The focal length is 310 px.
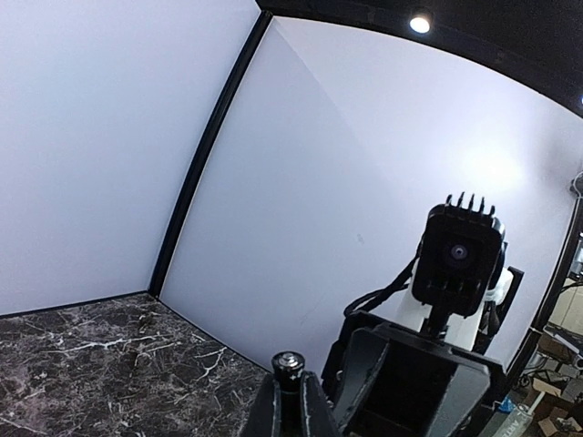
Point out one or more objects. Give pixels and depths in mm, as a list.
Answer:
- thin cylindrical battery (290, 363): 87 mm

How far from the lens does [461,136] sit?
655mm

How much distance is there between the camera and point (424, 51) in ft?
2.262

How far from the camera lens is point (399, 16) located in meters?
2.136

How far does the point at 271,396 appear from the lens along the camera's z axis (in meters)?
0.075

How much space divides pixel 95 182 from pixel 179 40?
390mm

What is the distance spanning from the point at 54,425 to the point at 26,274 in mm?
334

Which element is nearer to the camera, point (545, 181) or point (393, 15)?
point (545, 181)

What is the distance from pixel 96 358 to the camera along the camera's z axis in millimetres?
488

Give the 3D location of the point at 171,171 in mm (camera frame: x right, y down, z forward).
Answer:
(-313, -134, 828)

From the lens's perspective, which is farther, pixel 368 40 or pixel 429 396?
pixel 368 40

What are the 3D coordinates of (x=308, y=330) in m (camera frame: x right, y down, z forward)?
(0.063, 0.282, 0.765)

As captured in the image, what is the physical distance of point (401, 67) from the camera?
2.330ft

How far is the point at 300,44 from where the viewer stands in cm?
81.2

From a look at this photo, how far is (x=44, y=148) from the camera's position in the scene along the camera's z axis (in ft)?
1.490

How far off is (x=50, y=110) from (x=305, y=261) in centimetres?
66.5

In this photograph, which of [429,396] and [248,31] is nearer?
[429,396]

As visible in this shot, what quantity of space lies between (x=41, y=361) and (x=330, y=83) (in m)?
0.909
